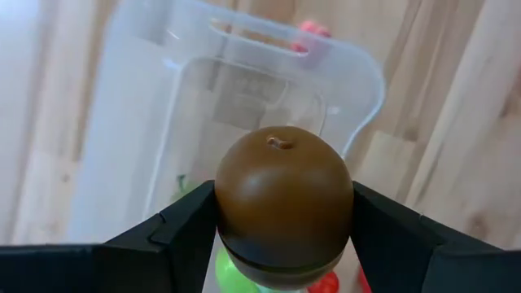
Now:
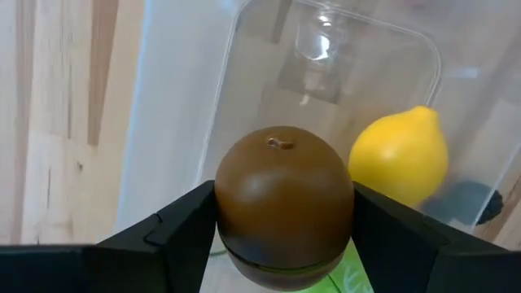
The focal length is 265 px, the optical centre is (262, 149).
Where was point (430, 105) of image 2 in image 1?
[324, 134]
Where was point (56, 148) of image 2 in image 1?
[49, 164]
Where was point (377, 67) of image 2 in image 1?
[283, 107]
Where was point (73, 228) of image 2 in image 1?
[56, 229]
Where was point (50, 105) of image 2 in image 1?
[49, 132]
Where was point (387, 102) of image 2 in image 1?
hidden
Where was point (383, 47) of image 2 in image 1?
[286, 93]
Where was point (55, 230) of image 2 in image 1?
[41, 231]
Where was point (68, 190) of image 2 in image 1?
[55, 197]
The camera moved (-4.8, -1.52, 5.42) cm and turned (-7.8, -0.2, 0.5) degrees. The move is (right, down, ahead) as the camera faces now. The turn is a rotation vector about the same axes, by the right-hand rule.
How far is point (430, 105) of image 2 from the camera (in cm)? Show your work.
Match in image 1: (324, 134)
Lens distortion: small
With the camera's turn undone = (324, 134) rotated by (7.8, 0.2, -0.5) degrees = (326, 97)
Disparity in x = 326 - 430 = -104 px
Pixels from centre = 326 - 262 = 64 px
Depth = (focal length * move right - pixels from centre * move ahead) / disparity = (265 * (-4.8) - 64 * 5.42) / (-104) = (-1272 - 346.88) / (-104) = -1618.88 / (-104) = 15.6 cm
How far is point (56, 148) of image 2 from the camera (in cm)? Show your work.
Match in image 1: (49, 164)
Lens distortion: small
With the camera's turn undone = (49, 164) rotated by (7.8, 0.2, -0.5) degrees = (50, 130)
Disparity in y = 130 - 148 = -18 px
Pixels from centre = 130 - 149 = -19 px
Depth = (focal length * move down - pixels from centre * move ahead) / disparity = (265 * (-1.52) - (-19) * 5.42) / (-18) = (-402.8 - (-102.98)) / (-18) = -299.82 / (-18) = 16.7 cm
